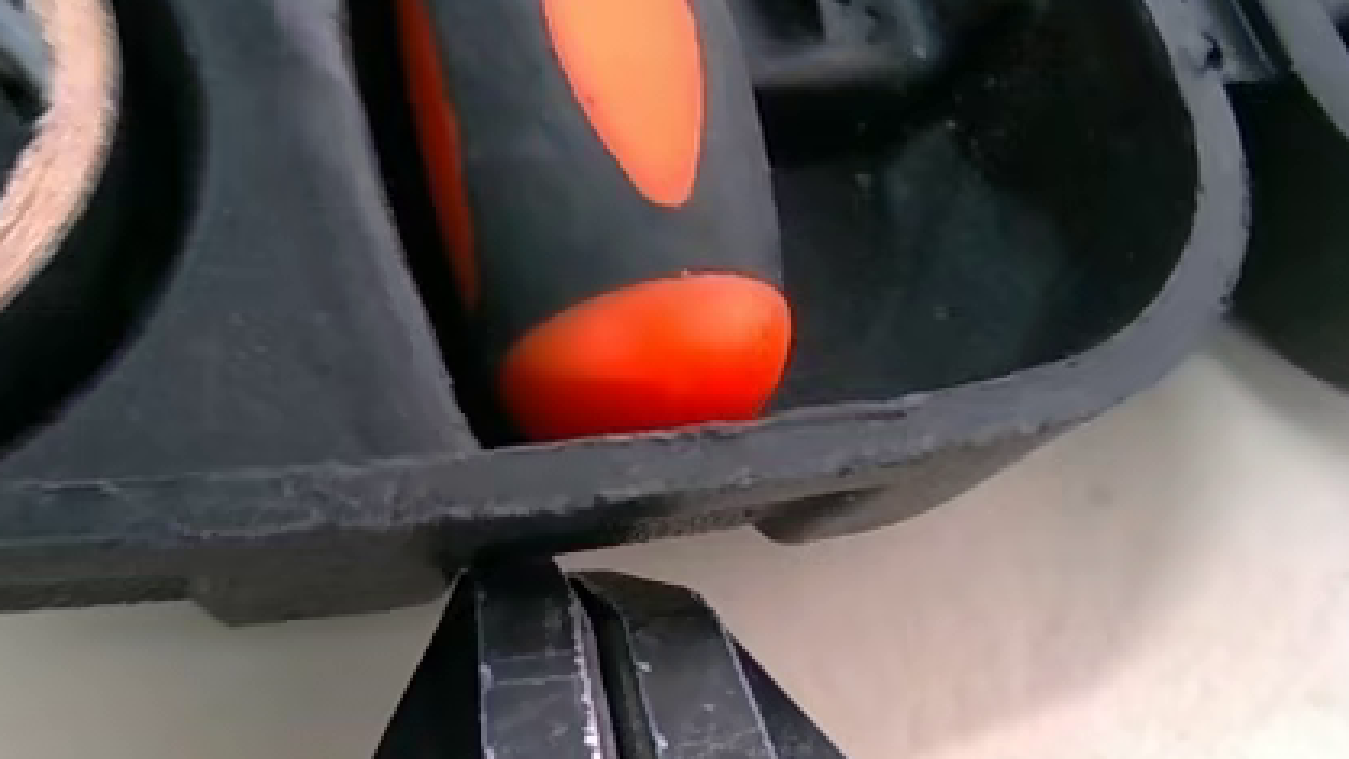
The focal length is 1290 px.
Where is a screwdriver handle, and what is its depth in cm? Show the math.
Location: (582, 101)
Edge pixels: (420, 138), (746, 71)
Apparent size = sqrt((746 - 420)**2 + (138 - 71)**2) = 333 px
True size ~ 2.6 cm
Distance = focal length * true size / apparent size = 1290 * 2.6 / 333 = 10.1 cm
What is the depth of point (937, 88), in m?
0.12
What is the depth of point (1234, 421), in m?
0.13
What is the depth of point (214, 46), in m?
0.09
